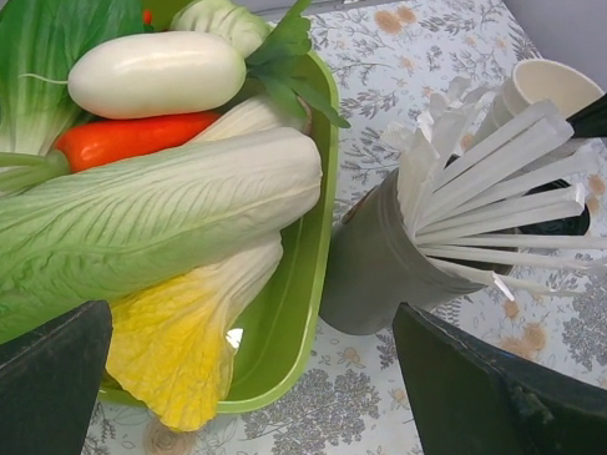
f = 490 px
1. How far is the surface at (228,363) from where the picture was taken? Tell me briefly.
The surface at (228,363) appears at a camera distance of 12.7in.
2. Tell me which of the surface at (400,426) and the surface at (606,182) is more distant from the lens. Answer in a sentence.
In this photo, of the surface at (400,426) and the surface at (606,182), the more distant one is the surface at (606,182).
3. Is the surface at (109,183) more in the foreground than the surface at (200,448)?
Yes
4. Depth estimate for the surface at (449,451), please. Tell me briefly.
The camera is separated from the surface at (449,451) by 4.3in.
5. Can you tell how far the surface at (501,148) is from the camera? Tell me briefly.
From the lens, the surface at (501,148) is about 14.6in away.
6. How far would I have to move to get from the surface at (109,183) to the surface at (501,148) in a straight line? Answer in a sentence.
The estimated distance from the surface at (501,148) to the surface at (109,183) is 10.8in.
